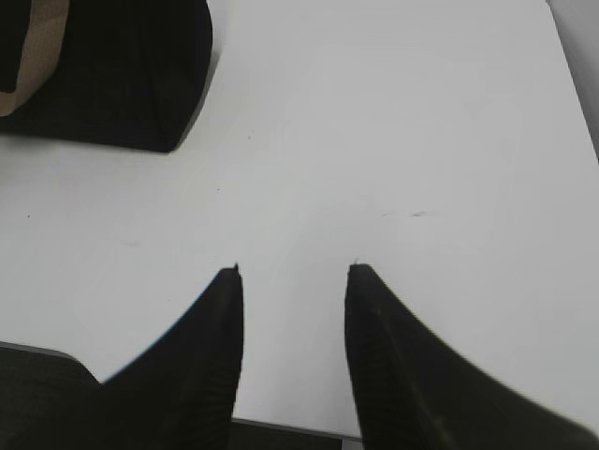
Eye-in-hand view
Prompt: camera to point [497, 402] longer than camera to point [117, 249]?
Response: no

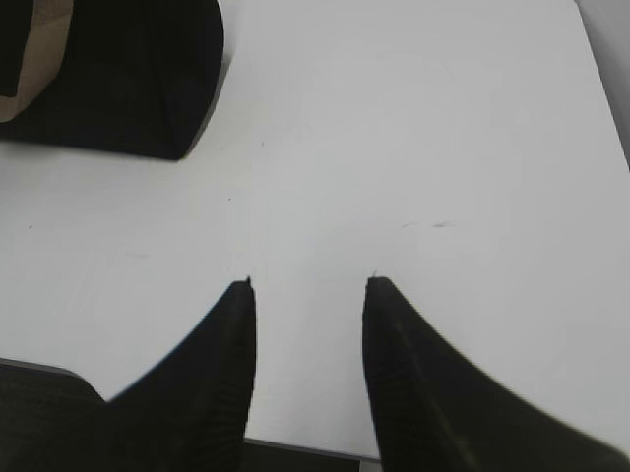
Prompt: camera to point [266, 197] longer than camera to point [465, 108]?
Response: no

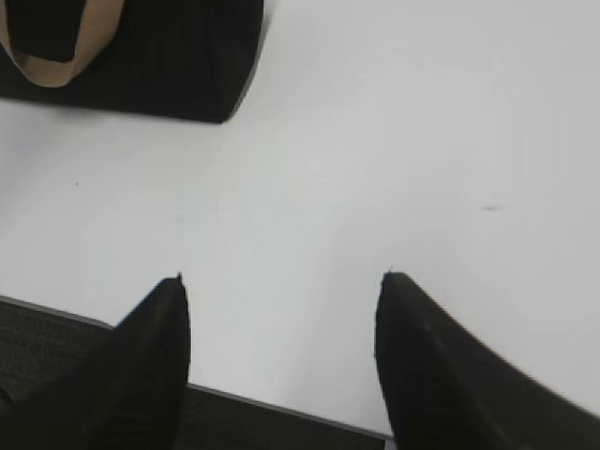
Prompt: camera to point [224, 364] longer than camera to point [55, 154]?
Response: no

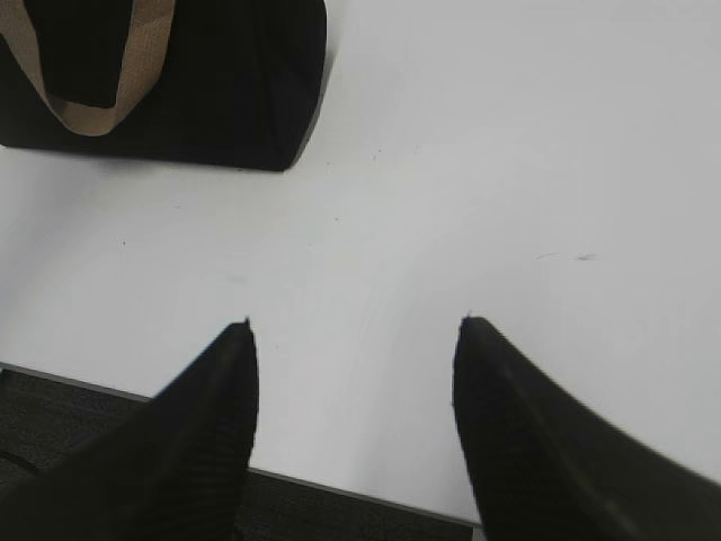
Prompt: camera to point [490, 418] longer than camera to point [310, 175]?
Response: no

